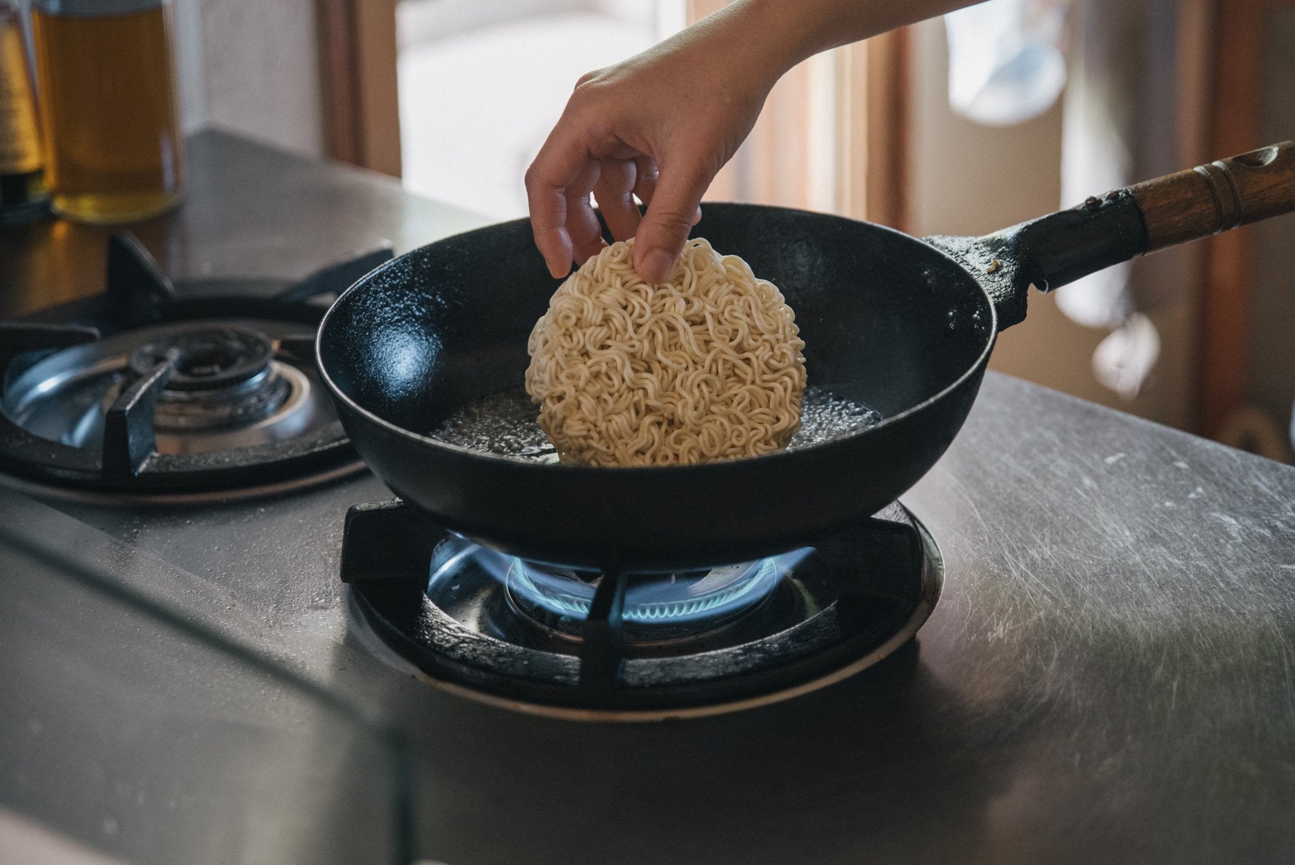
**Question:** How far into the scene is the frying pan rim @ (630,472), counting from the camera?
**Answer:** Approx. 68.6 cm

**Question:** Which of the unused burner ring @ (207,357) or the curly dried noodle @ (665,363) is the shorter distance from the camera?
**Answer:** The curly dried noodle

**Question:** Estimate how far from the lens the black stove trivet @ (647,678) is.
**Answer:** Approx. 73.2 cm

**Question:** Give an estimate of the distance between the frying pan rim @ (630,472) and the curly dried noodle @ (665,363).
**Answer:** Approx. 15.8 cm

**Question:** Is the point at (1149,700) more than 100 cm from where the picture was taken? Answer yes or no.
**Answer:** No

